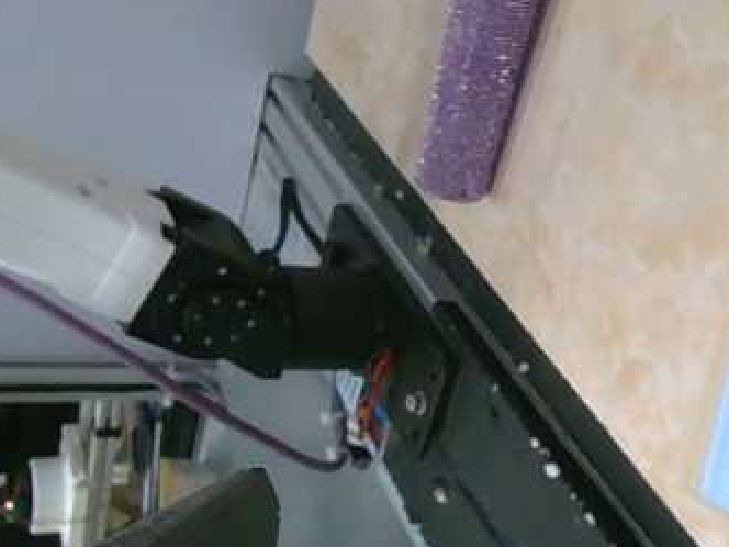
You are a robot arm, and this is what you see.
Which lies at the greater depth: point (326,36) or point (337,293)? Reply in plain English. The more distant is point (326,36).
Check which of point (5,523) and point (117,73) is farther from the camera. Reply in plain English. Point (5,523) is deeper.
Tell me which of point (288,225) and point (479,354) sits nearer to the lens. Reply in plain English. Point (479,354) is closer.
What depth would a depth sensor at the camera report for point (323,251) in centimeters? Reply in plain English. 65.2 centimetres or so.
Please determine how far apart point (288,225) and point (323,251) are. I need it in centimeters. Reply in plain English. My estimate is 11.7 centimetres.
